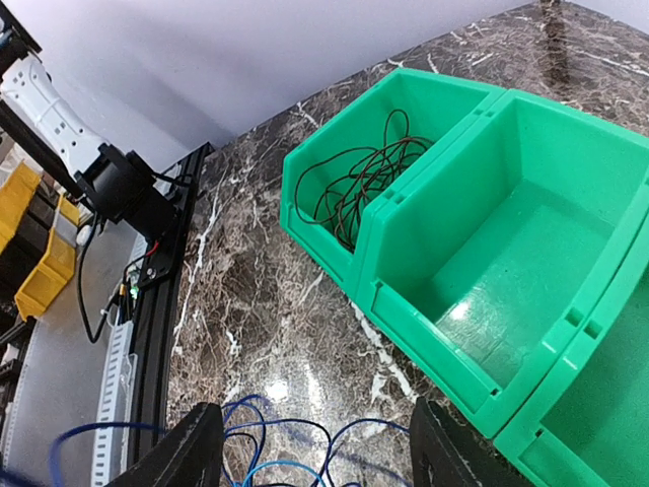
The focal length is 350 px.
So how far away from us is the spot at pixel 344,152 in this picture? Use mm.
Approximately 291 millimeters.
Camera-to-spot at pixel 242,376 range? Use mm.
Approximately 268 millimeters.
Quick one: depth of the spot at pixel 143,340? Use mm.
Approximately 359 millimeters.
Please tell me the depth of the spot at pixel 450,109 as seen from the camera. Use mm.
Approximately 257 millimeters.
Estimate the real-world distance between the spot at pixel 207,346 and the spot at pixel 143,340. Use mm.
Approximately 112 millimeters.
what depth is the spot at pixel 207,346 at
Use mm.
Approximately 306 millimeters.
